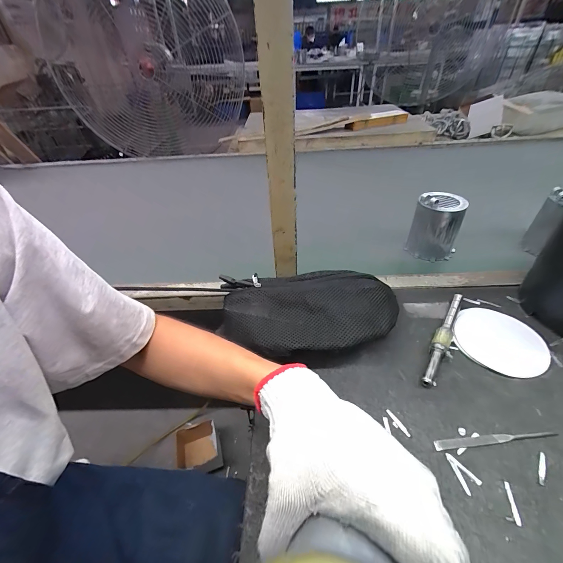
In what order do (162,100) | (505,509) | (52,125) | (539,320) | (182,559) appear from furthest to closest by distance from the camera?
(52,125) → (162,100) → (539,320) → (182,559) → (505,509)

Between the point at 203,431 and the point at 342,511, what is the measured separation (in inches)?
38.34

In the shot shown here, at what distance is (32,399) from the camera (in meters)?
0.231

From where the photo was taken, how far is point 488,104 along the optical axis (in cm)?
120.4

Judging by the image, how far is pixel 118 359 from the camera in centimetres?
30.6

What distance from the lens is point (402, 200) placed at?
1451mm

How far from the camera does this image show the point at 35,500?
23.9 centimetres

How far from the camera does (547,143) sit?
1.106 meters

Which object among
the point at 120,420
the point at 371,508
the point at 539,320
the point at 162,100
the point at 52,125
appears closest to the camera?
the point at 371,508

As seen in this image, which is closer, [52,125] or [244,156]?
[244,156]

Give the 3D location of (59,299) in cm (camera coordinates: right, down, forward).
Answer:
(-18.7, 1.5, 23.8)

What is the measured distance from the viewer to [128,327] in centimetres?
29.3

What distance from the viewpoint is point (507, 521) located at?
0.895 ft

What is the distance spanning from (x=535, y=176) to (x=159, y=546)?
5.441ft

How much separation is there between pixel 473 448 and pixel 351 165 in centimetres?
117.0

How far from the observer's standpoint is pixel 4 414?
22.5cm

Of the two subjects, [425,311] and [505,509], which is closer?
[505,509]

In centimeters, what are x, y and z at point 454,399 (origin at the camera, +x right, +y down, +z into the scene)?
(22.1, 15.0, 36.1)

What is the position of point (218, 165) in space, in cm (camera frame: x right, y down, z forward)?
(-27.0, -49.6, 120.7)

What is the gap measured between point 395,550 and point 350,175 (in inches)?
54.55

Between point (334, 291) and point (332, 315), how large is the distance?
3.8cm

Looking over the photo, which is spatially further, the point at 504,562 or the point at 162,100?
the point at 162,100

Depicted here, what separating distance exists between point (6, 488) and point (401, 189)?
1540mm
